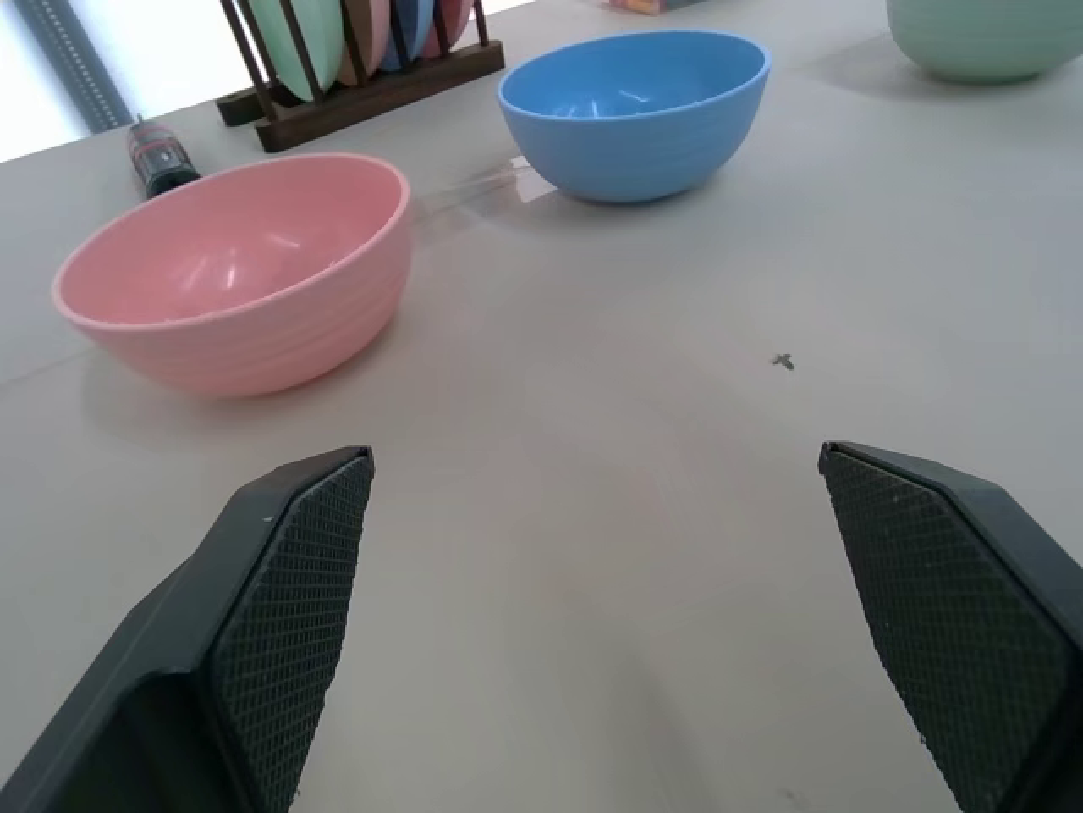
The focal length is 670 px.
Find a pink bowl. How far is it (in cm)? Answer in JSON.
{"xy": [236, 273], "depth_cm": 33.2}
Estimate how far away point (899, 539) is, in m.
0.082
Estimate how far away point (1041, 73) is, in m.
0.389
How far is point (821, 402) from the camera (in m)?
0.218
